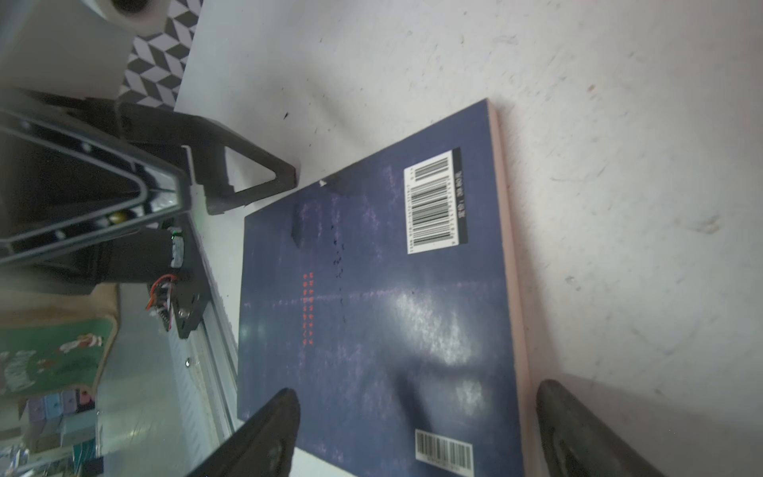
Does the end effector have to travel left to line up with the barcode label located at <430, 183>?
No
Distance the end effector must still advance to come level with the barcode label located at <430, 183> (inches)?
2.1
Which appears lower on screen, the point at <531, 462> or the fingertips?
The point at <531, 462>
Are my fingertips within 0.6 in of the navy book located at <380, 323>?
No
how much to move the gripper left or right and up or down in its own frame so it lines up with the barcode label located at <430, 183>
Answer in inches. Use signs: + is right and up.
0.6, 2.3
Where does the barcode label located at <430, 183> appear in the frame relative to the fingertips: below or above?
Above
